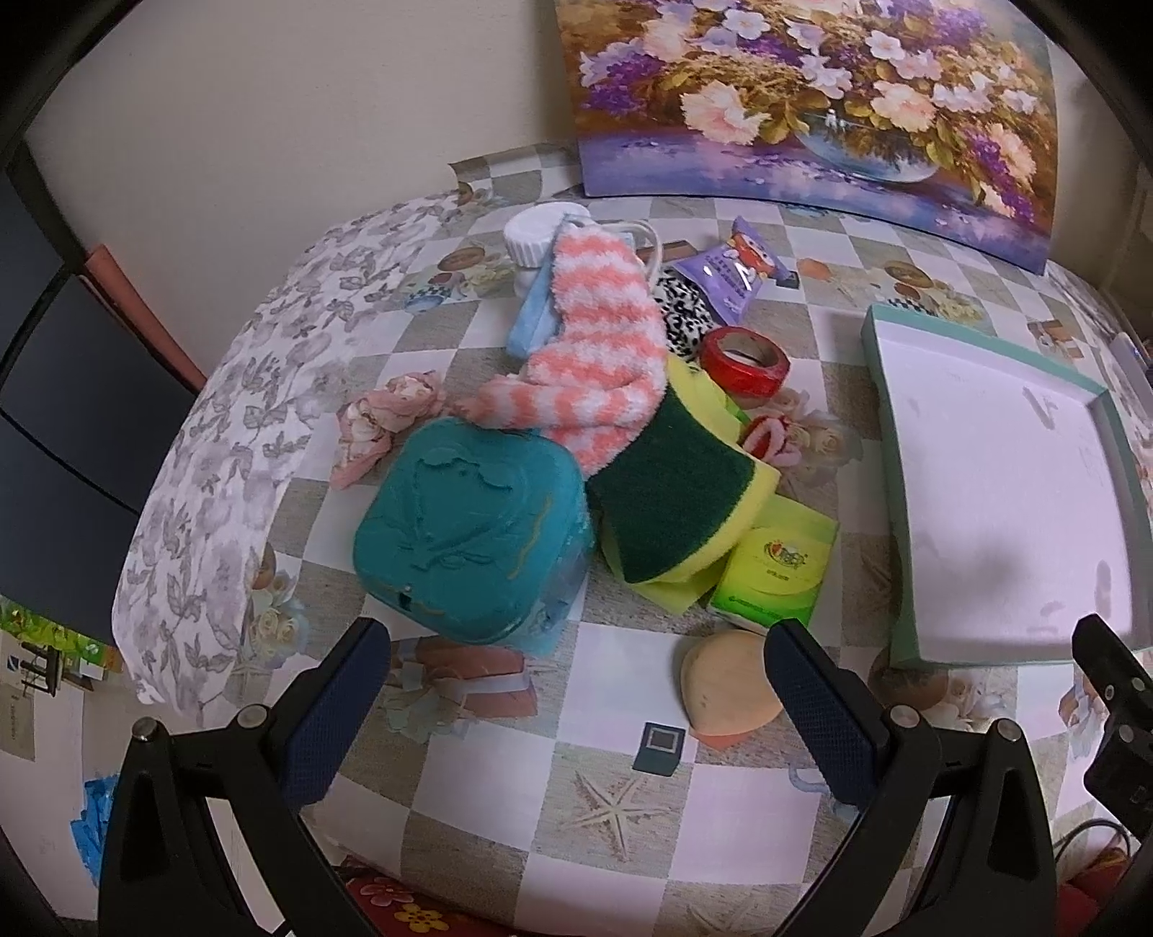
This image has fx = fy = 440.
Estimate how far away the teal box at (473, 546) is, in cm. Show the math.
Physical size ≈ 8.0 cm
Opposite edges: (436, 634), (523, 431)
Apparent size = √((523 − 436)² + (634 − 431)²) = 221 px
Depth = focal length × physical size ÷ apparent size = 440 × 8.0 ÷ 221 = 15.9 cm
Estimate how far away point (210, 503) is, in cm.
31.9
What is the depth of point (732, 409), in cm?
22.6
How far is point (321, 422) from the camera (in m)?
0.32
